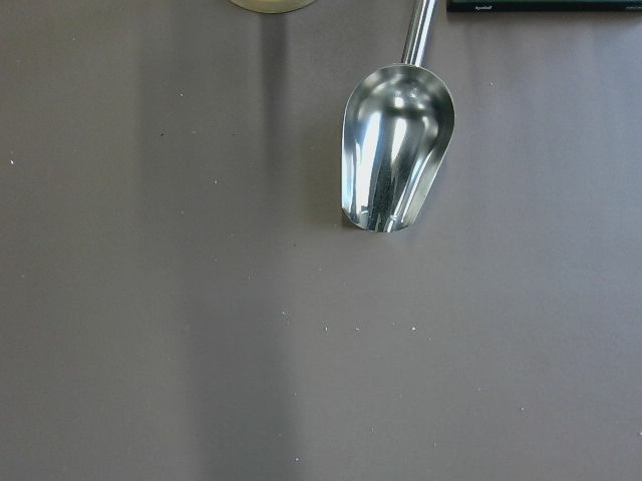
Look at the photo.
### How much distance separates the camera from the spot at (155, 141) (inches)? Digits only.
17.7

### Depth estimate for the spot at (85, 208), please. Measure in inches. Digits only.
17.5

### I'd like the distance from the camera to the spot at (273, 86). Measure in inches. Digits only.
17.7

### What's the camera's distance to the spot at (487, 455) (inches)? Digits only.
16.5

### what is distance between the spot at (487, 455) and the spot at (155, 141)
Measure in inches. Digits only.
16.7

### Let me know the depth of the spot at (531, 309). Measure in inches. Digits only.
16.8

### How much distance separates the camera from the spot at (101, 437) (inches)? Digits only.
16.9

